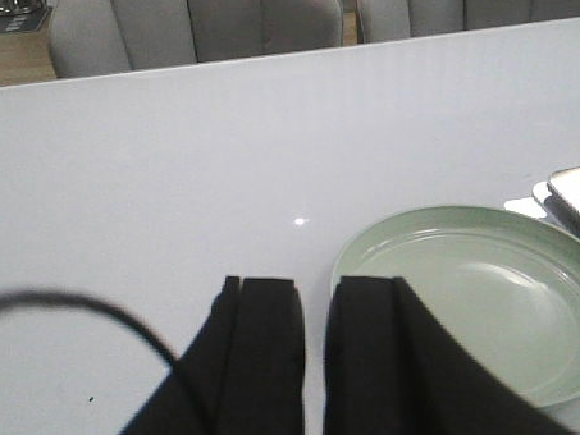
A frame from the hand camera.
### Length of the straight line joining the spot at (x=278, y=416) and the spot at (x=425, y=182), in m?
0.53 metres.

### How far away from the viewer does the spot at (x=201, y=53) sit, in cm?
116 centimetres.

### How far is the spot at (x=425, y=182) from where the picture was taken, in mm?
595 millimetres.

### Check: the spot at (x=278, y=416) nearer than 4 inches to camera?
Yes.

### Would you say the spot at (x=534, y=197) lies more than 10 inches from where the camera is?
Yes.

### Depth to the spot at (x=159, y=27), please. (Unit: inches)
43 inches.

